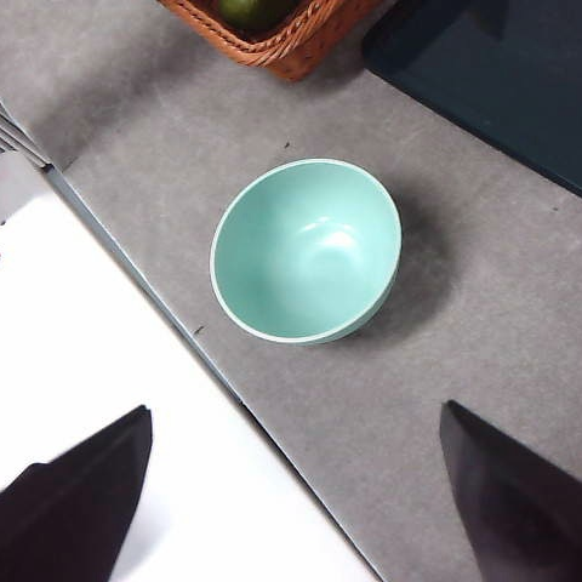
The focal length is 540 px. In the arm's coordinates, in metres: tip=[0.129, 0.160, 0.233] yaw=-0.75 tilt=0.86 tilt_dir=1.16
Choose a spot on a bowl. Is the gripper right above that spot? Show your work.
Bowl: pixel (307, 251)
Spot straight below the gripper: (433, 493)
Offset right in the picture ≈ -0.069 m
Offset up in the picture ≈ 0.157 m
Picture right, in the arm's axes = (cos(yaw), sin(yaw)) = (cos(-0.75), sin(-0.75)) = (0.732, -0.682)
Picture up, in the arm's axes = (-sin(yaw), cos(yaw)) = (0.682, 0.732)
Move = offset right · picture right + offset up · picture up = -0.069 · (0.732, -0.682) + 0.157 · (0.682, 0.732) = (0.057, 0.162) m
New position = tip + move = (0.129, 0.160) + (0.057, 0.162) = (0.186, 0.322) m
Length of the move = √(0.057² + 0.162²) = 0.172 m
Lined up (within 0.02 m)? 0.172 ≥ 0.02, so no
